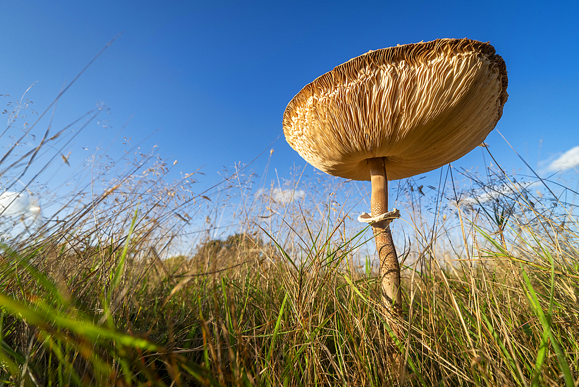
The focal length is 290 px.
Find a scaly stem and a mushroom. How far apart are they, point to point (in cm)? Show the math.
Scaly stem: pixel (385, 238), depth ≈ 25.7 cm
Mushroom: pixel (396, 122), depth ≈ 23.7 cm
Gap in the image plane ≈ 9.6 cm
Depth gap = 25.7 − 23.7 = 2.0 cm
Total distance = √(gap in the image plane² + depth gap²) = √(9.6² + 2.0²) = 9.8 cm
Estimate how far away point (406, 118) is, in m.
0.232
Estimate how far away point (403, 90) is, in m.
0.218
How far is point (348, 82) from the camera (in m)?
0.223
